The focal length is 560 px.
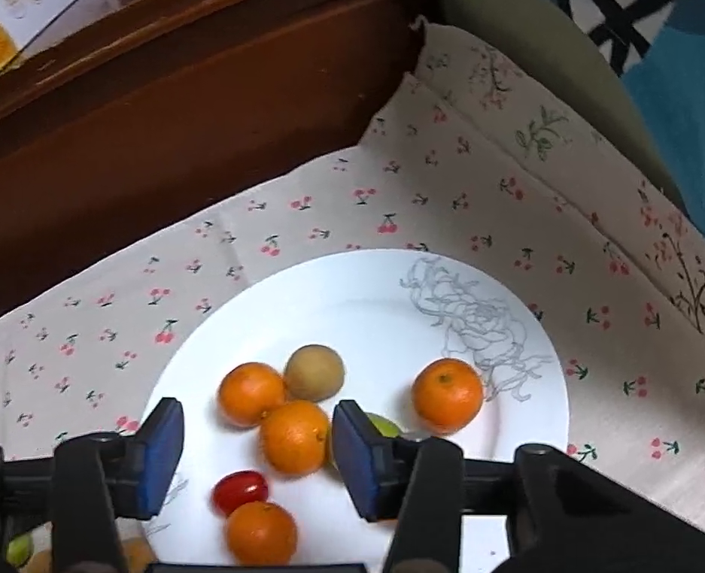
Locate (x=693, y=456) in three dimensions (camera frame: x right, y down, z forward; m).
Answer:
(0.148, 0.070, 0.199)

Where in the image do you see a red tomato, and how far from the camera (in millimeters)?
(240, 491), 226 millimeters

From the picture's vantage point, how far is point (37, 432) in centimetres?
30.0

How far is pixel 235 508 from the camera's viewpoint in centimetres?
22.5

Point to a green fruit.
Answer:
(384, 423)

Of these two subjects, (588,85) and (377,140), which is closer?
(588,85)

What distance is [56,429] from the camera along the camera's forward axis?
0.299m

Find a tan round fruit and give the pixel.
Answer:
[317,373]

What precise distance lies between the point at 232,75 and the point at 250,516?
0.293 meters

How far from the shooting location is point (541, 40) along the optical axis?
25.4 cm

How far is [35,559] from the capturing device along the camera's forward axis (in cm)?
23.5

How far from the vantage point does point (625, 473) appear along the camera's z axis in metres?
0.207

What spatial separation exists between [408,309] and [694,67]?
18.5cm

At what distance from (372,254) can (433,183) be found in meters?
0.079

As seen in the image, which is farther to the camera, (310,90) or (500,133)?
(310,90)

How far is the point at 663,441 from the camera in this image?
211 millimetres

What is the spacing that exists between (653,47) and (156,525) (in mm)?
283

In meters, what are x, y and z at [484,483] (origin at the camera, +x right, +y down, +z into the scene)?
(0.025, 0.035, 0.095)

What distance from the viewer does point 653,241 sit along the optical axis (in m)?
0.216

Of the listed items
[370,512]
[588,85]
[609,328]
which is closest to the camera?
[370,512]

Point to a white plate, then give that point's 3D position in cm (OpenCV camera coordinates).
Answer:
(338,301), at (-0.8, 0.8, 30.7)
